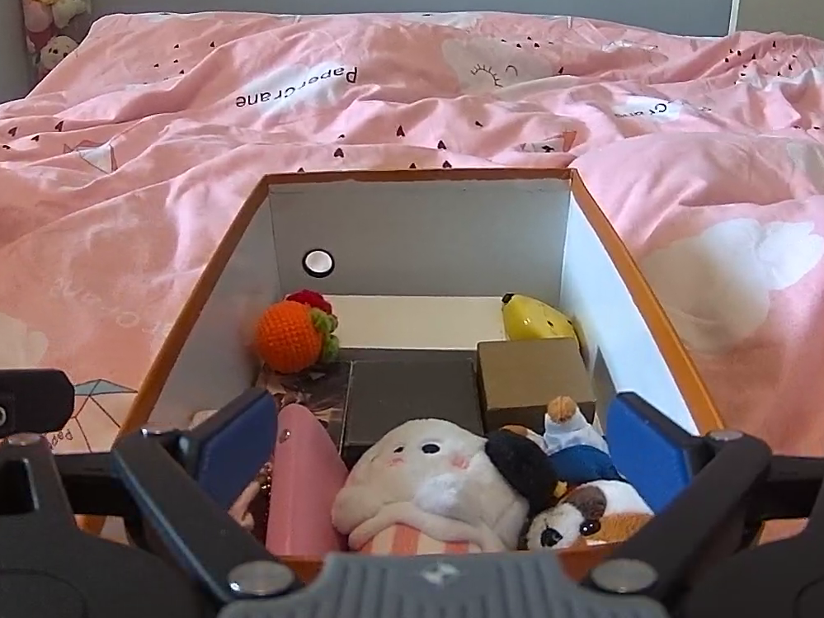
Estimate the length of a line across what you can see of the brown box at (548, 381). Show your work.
Physical size ~ 6.0 cm
Edges: (481, 386), (589, 379)
Size in the image = sqrt((589 - 481)**2 + (386 - 379)**2) = 108 px
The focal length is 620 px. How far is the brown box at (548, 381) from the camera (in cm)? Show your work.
Depth = focal length * physical size / size in the image = 620 * 6.0 / 108 = 34.4 cm
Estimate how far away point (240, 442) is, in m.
0.102
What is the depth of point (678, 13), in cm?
199.4
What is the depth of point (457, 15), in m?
1.260
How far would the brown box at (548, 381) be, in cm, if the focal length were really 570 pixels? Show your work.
Depth = focal length * physical size / size in the image = 570 * 6.0 / 108 = 31.7 cm
